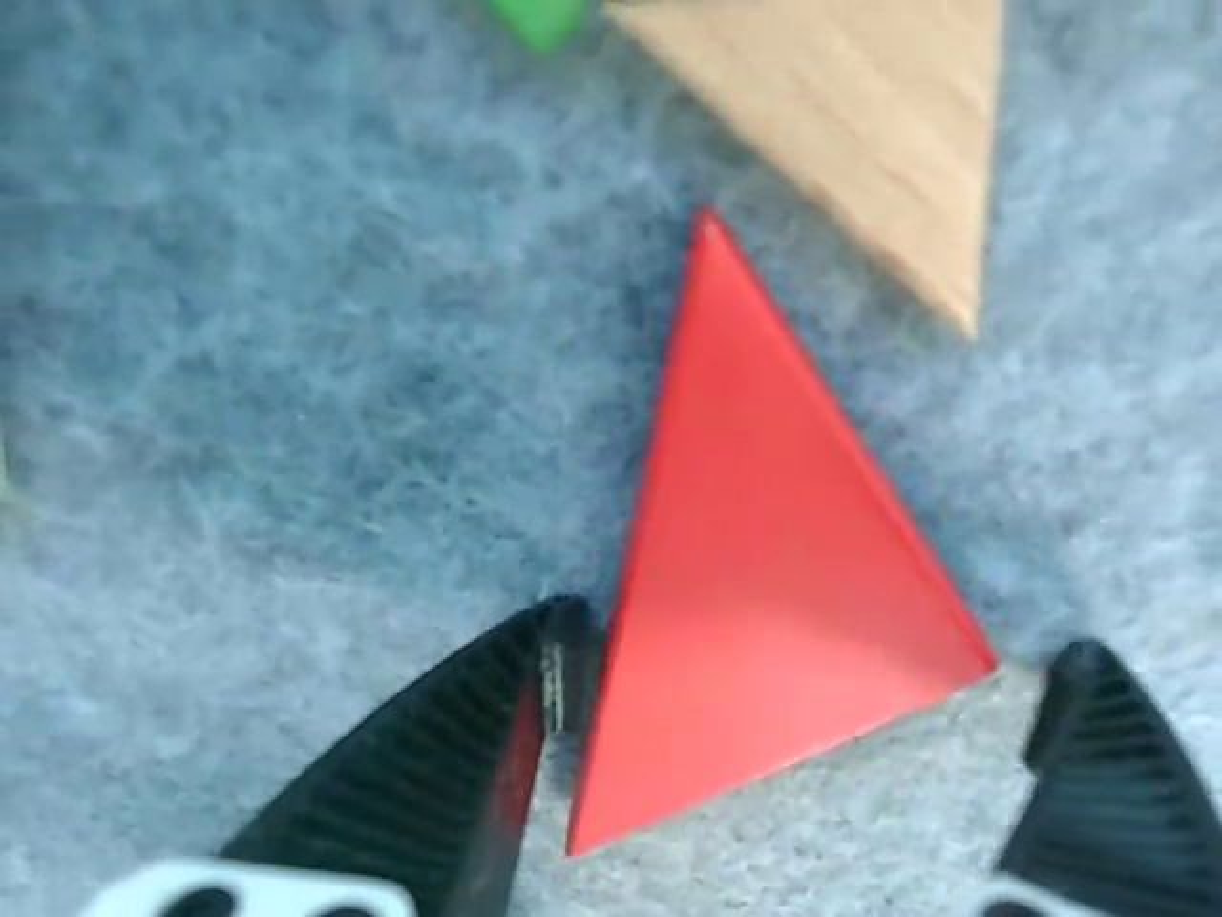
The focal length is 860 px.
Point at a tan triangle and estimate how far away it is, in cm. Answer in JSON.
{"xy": [863, 96], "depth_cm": 7.7}
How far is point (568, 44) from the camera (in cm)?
8.4
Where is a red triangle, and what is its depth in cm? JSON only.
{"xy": [791, 619], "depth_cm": 10.6}
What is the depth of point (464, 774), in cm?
8.9
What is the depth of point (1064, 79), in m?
0.08
